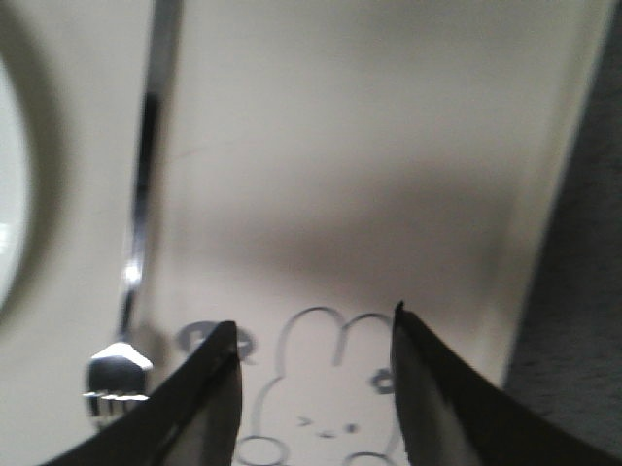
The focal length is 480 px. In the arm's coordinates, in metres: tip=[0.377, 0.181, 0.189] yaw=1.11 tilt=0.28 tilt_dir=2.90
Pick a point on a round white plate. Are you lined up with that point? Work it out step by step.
Round white plate: at (16, 232)
Where the gripper would land: (329, 286)
Gap right in the image: about -0.115 m
Gap up in the image: about 0.025 m
Image right, in the arm's axes = (cos(yaw), sin(yaw)) = (cos(1.11), sin(1.11)) = (0.445, 0.896)
Image up, in the arm's axes = (-sin(yaw), cos(yaw)) = (-0.896, 0.445)
Move = gap right * image right + gap up * image up = -0.115 * (0.445, 0.896) + 0.025 * (-0.896, 0.445) = (-0.074, -0.092) m
Target = tip + move = (0.377, 0.181) + (-0.074, -0.092) = (0.303, 0.089) m
Distance to move = sqrt((-0.074)^2 + (-0.092)^2) = 0.118 m
Lined up (within 0.02 m)? 0.118 >= 0.02, so no
